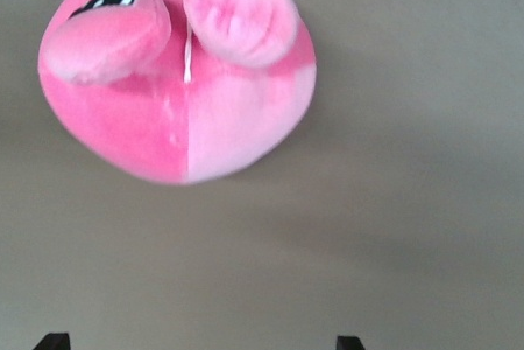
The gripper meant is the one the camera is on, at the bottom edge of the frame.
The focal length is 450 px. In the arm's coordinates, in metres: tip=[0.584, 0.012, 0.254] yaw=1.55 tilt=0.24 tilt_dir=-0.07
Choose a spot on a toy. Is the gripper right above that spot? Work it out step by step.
Toy: at (177, 58)
Spot straight below the gripper: (226, 149)
Offset right in the picture: about -0.020 m
Offset up in the picture: about 0.093 m
Picture right, in the arm's axes = (cos(yaw), sin(yaw)) = (cos(1.55), sin(1.55)) = (0.021, 1.000)
Picture up, in the arm's axes = (-sin(yaw), cos(yaw)) = (-1.000, 0.021)
Move = offset right * picture right + offset up * picture up = -0.020 * (0.021, 1.000) + 0.093 * (-1.000, 0.021) = (-0.093, -0.018) m
New position = tip + move = (0.584, 0.012) + (-0.093, -0.018) = (0.491, -0.006) m
Length of the move = sqrt((-0.093)^2 + (-0.018)^2) = 0.095 m
Lined up (within 0.02 m)? 0.095 >= 0.02, so no
